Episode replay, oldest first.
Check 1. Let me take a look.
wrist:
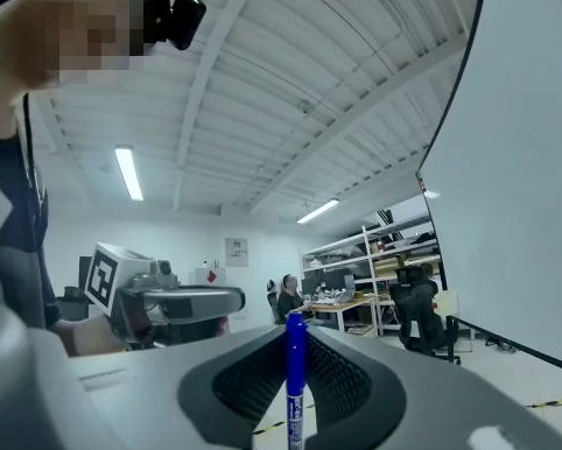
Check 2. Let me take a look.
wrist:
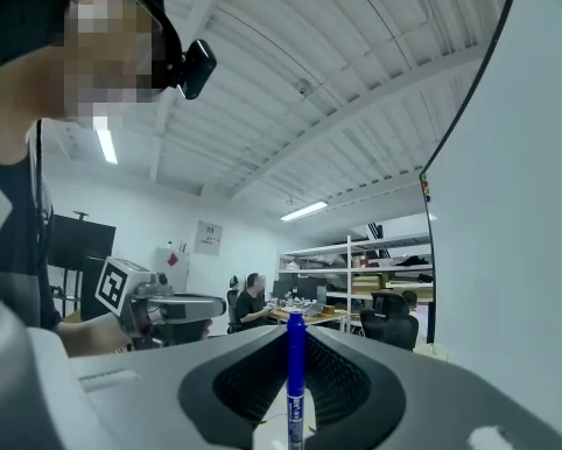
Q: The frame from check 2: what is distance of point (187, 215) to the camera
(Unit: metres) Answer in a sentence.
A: It's about 2.97 meters away.
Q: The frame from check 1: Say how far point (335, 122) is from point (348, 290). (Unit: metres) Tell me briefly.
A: Looks like 2.29 meters.
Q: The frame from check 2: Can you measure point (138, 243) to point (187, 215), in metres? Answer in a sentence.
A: I'd say 0.93 meters.
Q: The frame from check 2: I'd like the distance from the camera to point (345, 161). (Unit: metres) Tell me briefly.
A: Depth: 2.29 meters.
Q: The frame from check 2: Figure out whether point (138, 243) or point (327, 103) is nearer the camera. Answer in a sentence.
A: I'd say point (327, 103).
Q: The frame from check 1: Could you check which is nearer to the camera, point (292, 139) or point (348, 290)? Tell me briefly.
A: Going with point (292, 139).
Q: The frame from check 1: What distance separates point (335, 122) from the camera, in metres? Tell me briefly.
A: 1.82 meters.
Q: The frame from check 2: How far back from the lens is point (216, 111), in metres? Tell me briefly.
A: Roughly 1.70 meters.
